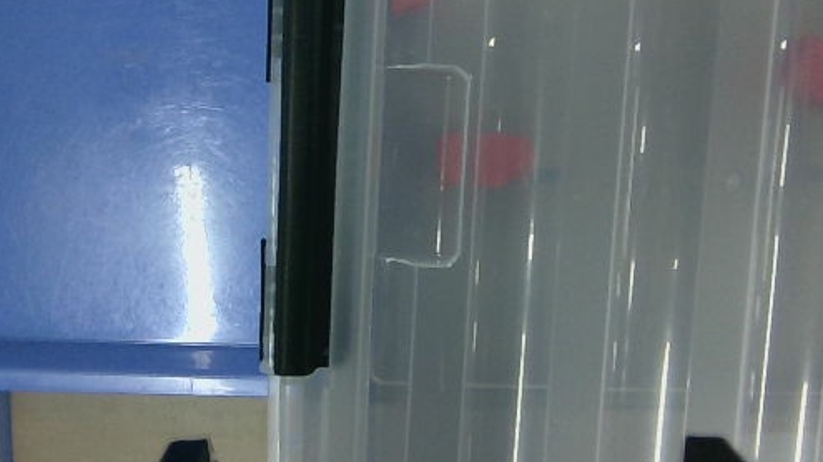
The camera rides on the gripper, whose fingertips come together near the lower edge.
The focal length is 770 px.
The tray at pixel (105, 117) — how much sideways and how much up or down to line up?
Left 19.3 cm and up 5.6 cm.
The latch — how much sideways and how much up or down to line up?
Left 4.9 cm and up 4.5 cm.
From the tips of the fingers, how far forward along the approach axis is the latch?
16.2 cm.
